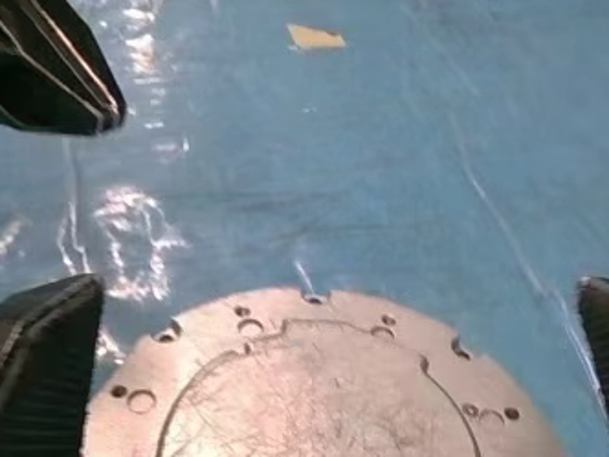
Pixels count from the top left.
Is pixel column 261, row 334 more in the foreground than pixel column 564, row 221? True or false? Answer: true
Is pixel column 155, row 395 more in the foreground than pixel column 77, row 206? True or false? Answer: true
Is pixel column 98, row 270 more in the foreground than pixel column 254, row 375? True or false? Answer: false
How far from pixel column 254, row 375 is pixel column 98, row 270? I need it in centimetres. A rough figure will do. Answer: 12 centimeters
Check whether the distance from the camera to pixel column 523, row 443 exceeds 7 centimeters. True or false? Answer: true
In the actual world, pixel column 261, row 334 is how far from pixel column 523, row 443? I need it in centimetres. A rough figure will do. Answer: 5 centimeters
